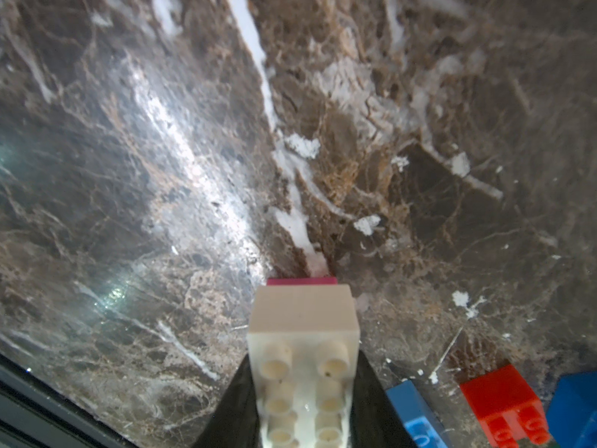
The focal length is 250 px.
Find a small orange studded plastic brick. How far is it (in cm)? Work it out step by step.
Location: (505, 405)
Endpoints: (481, 425), (536, 396)
Size in pixels = sqrt((536 - 481)^2 + (425 - 396)^2) = 62 px
Physical size ≈ 3.1 cm
Depth = focal length * physical size / size in pixels = 250 * 3.1 / 62 = 12.5 cm
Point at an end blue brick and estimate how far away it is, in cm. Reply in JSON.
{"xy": [418, 419], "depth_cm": 13.2}
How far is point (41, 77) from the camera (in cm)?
7.7
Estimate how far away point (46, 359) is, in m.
0.129
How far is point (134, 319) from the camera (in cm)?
12.0
